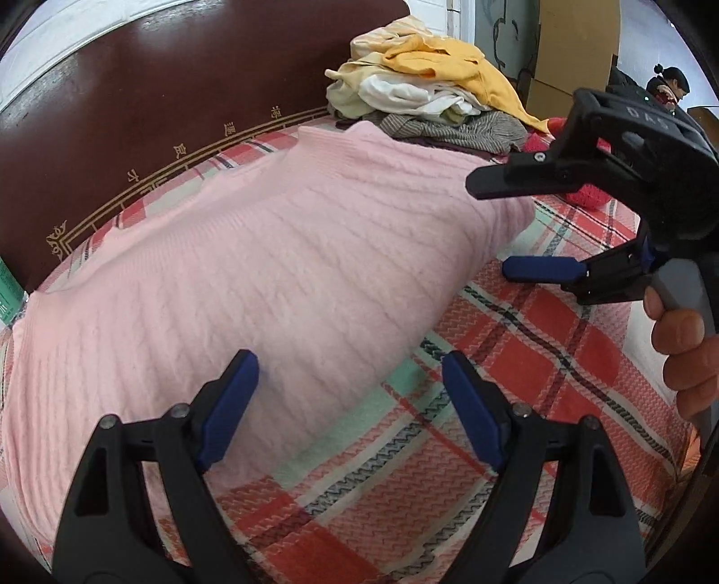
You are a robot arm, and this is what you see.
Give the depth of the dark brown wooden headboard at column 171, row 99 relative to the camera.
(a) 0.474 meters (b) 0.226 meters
(b) 0.226 meters
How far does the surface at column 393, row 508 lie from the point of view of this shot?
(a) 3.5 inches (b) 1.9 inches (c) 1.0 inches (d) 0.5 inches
(a) 3.5 inches
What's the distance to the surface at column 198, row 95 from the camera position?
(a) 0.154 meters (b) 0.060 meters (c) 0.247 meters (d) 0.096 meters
(c) 0.247 meters
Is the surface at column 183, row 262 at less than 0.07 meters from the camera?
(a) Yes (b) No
(b) No
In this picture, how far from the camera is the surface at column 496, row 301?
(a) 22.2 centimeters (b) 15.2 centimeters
(b) 15.2 centimeters
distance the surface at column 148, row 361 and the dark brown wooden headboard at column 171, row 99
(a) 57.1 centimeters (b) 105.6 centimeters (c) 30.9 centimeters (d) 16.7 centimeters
(c) 30.9 centimeters
